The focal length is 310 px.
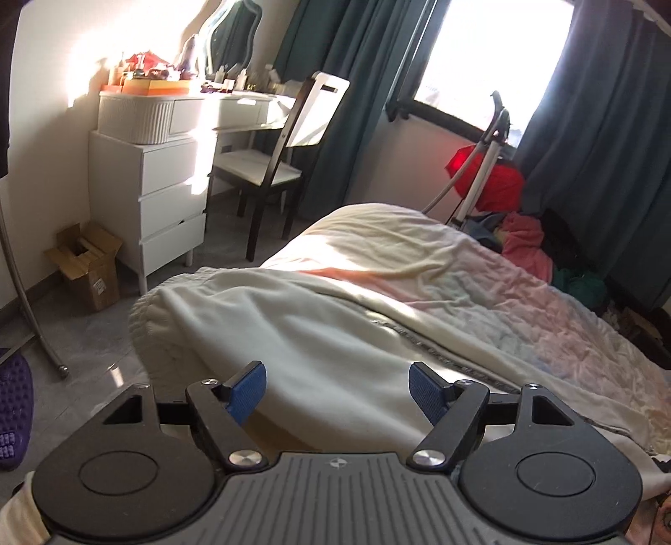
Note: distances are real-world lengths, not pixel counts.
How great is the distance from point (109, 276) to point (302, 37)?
1724mm

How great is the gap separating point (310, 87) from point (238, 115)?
315mm

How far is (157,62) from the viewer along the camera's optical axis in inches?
30.29

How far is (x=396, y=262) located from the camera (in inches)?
22.00

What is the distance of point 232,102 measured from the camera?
1003 millimetres

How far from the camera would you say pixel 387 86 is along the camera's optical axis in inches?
58.80

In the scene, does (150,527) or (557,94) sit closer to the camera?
(150,527)

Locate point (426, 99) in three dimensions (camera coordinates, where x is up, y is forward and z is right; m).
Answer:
(1.198, 1.618, 0.534)

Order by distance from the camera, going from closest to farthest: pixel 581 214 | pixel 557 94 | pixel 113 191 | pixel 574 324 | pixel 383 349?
pixel 383 349 → pixel 574 324 → pixel 113 191 → pixel 557 94 → pixel 581 214

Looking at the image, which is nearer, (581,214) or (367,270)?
(367,270)

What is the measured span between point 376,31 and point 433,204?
1.116 m

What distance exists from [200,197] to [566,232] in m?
1.870

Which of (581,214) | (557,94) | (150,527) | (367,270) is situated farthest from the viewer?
(581,214)

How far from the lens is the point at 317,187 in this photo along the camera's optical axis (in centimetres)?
188.7

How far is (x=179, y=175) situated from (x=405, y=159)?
4.296 ft

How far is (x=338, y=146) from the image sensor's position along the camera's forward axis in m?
1.726

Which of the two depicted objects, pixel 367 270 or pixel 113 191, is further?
pixel 113 191

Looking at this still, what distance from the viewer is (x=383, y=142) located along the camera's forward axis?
68.49 inches

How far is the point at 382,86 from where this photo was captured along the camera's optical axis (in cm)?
149.4

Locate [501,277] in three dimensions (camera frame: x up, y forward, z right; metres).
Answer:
(0.037, 0.692, 0.395)

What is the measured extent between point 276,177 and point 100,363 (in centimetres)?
108.7

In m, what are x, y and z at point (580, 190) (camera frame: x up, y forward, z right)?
(0.601, 1.366, 1.418)

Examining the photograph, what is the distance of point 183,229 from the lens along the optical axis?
1.130m
